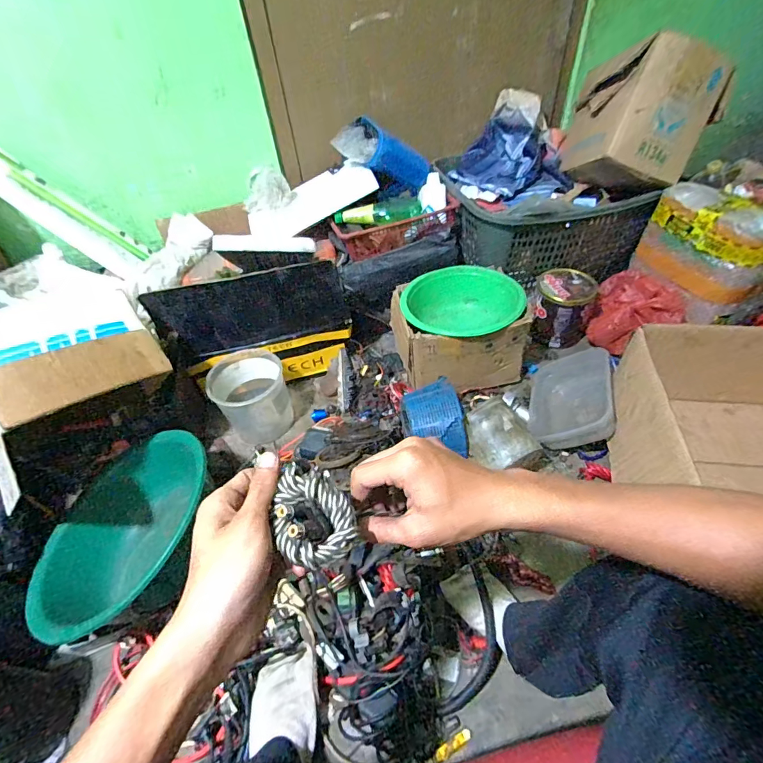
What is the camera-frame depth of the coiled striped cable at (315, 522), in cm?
29.3
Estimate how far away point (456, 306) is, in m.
0.968
